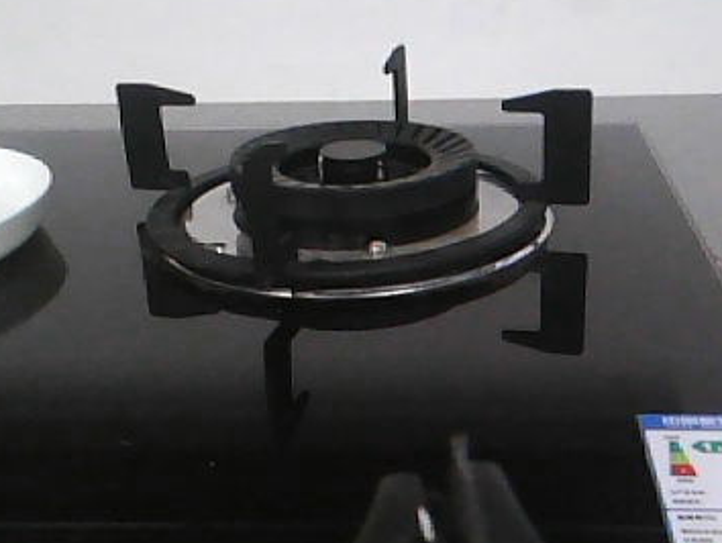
**How far away from the viewer does point (327, 282) sit, in mm?**
378 millimetres.

**If I drew a straight line from point (7, 52) to point (280, 225), how long would it be, in mm?**
423 millimetres.

**Give an estimate of the distance between point (547, 186) and point (186, 307). Report lengths in mm.**
163 millimetres.

**I want to know how far point (280, 225) is from the camera. Report lengths in mm.**
406 millimetres.

**Could you estimate how far point (186, 307) is from the camera, in mm?**
384 millimetres.

**Which one's further back, point (368, 68) or point (718, 456)?**
Point (368, 68).

**depth from camera for point (547, 186)
Report lengths in mm.**
434 millimetres.

**Find the depth of point (7, 52). Report lengths in mm.**
740 millimetres.

